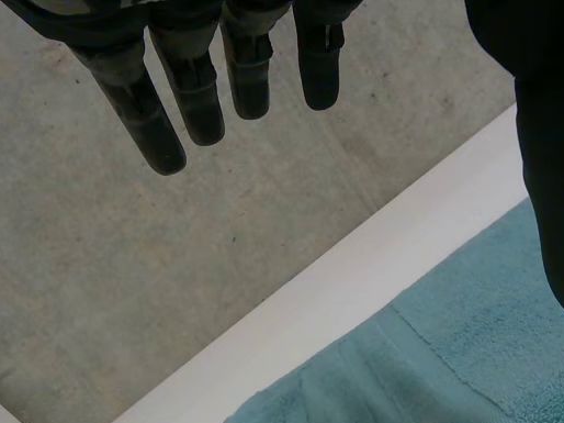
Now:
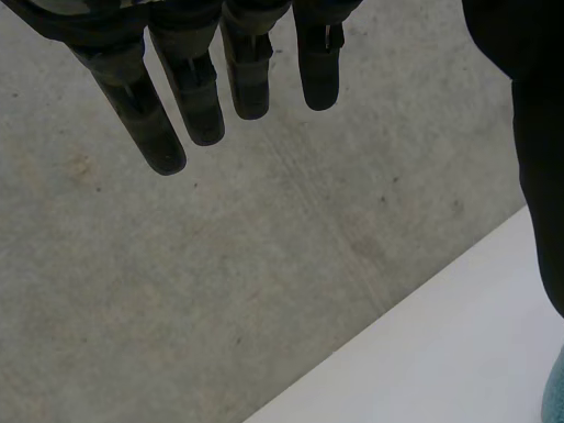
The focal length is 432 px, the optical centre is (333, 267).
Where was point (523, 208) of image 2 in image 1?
[512, 106]
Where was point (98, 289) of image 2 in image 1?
[87, 187]
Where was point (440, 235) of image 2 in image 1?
[430, 133]
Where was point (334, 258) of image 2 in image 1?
[325, 156]
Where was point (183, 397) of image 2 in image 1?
[183, 294]
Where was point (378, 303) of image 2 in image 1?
[369, 202]
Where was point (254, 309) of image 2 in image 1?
[247, 207]
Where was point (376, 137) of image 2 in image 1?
[365, 28]
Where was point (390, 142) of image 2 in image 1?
[378, 34]
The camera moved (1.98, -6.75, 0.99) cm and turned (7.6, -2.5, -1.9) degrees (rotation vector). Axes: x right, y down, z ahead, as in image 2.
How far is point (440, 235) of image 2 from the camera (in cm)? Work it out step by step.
Same point in image 1: (430, 133)
Lens distortion: small
Corrected for the turn = (430, 133) rotated by (-7.6, 2.5, 1.9) degrees = (450, 196)
Disparity in y = 196 - 235 = -39 px
Pixels from centre = 196 - 267 = -71 px
Depth = (focal length * move down - pixels from centre * move ahead) / disparity = (432 * (-6.75) - (-71) * 0.99) / (-39) = (-2916 - (-70.29)) / (-39) = -2845.71 / (-39) = 73.0 cm
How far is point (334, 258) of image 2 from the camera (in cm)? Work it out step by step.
Same point in image 1: (325, 156)
Lens distortion: small
Corrected for the turn = (325, 156) rotated by (-7.6, 2.5, 1.9) degrees = (347, 215)
Disparity in y = 215 - 258 = -43 px
Pixels from centre = 215 - 267 = -52 px
Depth = (focal length * move down - pixels from centre * move ahead) / disparity = (432 * (-6.75) - (-52) * 0.99) / (-43) = (-2916 - (-51.48)) / (-43) = -2864.52 / (-43) = 66.6 cm
